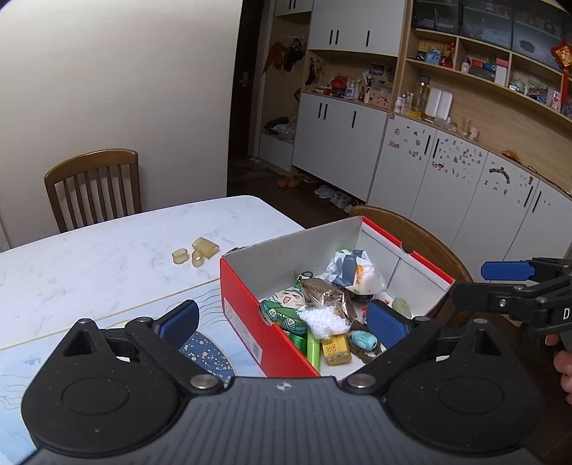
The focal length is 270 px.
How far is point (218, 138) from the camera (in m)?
1.321
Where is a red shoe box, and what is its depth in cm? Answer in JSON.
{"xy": [250, 322], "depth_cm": 30.0}
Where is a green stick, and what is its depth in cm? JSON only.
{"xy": [313, 352], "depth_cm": 32.3}
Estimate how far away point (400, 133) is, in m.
1.753
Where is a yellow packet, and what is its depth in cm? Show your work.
Pixel: (334, 349)
Opposite edges: (322, 353), (349, 347)
Apparent span = √((349 - 322)² + (353 - 347)²) = 28 px
Physical span ≈ 3.4 cm
Distance = focal length · physical span / apparent span = 270 · 3.4 / 28 = 32.8 cm
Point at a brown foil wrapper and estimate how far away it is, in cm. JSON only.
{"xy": [322, 288], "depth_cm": 39.6}
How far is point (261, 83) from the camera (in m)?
2.705
